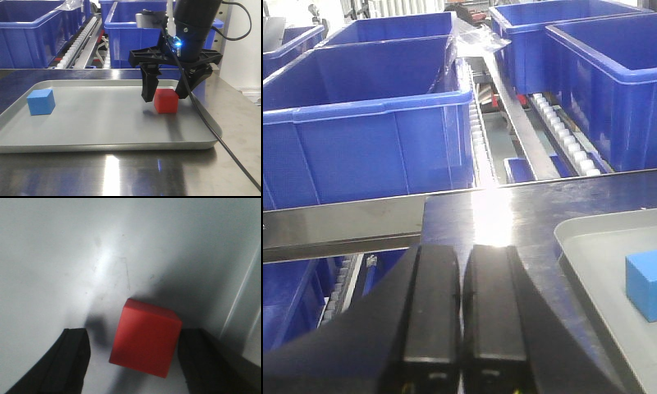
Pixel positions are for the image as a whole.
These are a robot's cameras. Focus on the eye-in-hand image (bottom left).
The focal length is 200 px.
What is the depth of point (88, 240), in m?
0.139
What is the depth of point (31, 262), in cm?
14.6
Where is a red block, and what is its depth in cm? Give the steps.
Position in the image: (147, 339)
Opposite edges: (136, 370), (155, 306)
Size in the image = √((155 − 136)² + (370 − 306)²) = 67 px
True size ≈ 4.0 cm
Depth = focal length × true size / size in the image = 200 × 4.0 / 67 = 11.9 cm
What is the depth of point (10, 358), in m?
0.149
